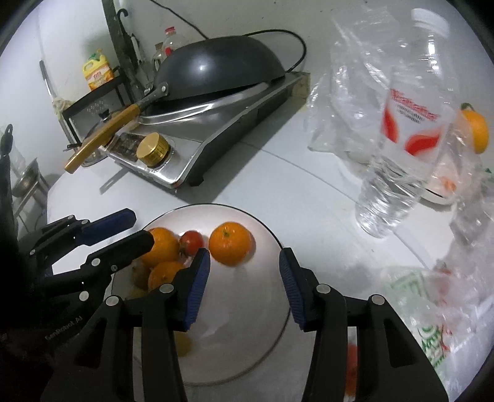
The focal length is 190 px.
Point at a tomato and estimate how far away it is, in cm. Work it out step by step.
Location: (191, 241)
Opposite edges: (180, 251), (201, 234)
Size in pixels = √((201 − 180)² + (251 − 234)²) = 27 px
Actual size ≈ 2.7 cm
Depth = focal length × actual size / size in pixels = 190 × 2.7 / 27 = 19.0 cm
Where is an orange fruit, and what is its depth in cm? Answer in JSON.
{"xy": [230, 244], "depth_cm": 15.8}
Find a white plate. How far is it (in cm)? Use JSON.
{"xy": [247, 340], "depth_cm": 12.5}
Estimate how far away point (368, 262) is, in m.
0.16
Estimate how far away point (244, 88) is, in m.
0.28
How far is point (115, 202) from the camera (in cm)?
28.6
